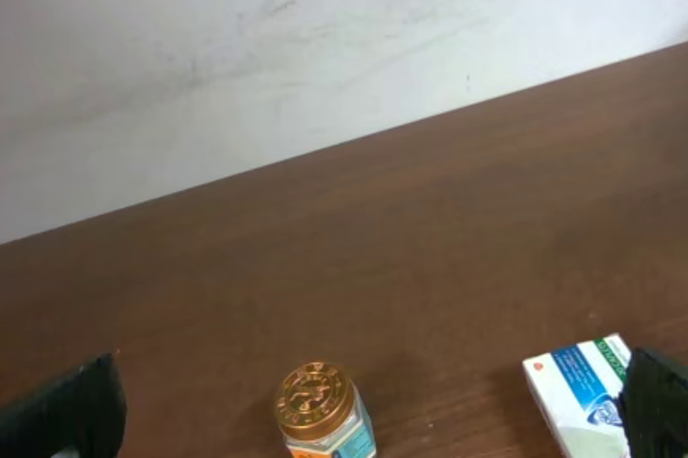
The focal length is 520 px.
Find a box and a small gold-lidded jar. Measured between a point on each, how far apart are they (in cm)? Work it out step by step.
Box: at (575, 376), depth ≈ 24.6 cm
Small gold-lidded jar: at (324, 423), depth ≈ 23.5 cm
Offset in the image plane ≈ 12.0 cm
Depth offset = 24.6 - 23.5 = 1.1 cm
Total distance = √(offset in the image plane² + depth offset²) = √(12.0² + 1.1²) = 12.1 cm
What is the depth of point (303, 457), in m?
0.244
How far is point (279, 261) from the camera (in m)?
0.448
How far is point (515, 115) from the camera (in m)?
0.568
